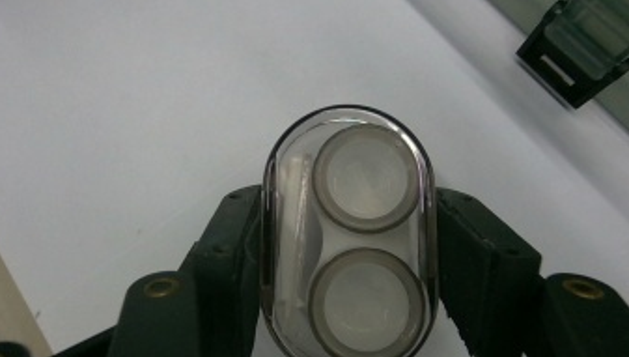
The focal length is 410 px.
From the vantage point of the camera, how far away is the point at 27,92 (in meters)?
0.14

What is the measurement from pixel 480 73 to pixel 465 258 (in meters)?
0.09

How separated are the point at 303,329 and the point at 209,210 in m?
0.06

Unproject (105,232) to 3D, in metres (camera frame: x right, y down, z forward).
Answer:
(-0.068, 0.018, 0.130)

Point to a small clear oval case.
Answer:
(346, 240)

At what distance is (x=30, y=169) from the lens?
5.40 inches

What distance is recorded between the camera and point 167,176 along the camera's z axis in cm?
13.4

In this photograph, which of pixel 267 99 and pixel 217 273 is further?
pixel 267 99

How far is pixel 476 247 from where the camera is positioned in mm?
71

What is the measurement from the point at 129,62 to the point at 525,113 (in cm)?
13.8

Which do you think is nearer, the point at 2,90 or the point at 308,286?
the point at 308,286

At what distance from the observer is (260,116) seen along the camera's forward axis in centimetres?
13.8

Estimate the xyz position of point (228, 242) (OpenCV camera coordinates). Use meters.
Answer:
(-0.015, 0.011, 0.069)

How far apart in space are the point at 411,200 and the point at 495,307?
26 millimetres

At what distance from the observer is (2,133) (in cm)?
14.1

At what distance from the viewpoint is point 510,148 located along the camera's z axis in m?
0.13

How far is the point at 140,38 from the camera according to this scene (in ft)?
0.49
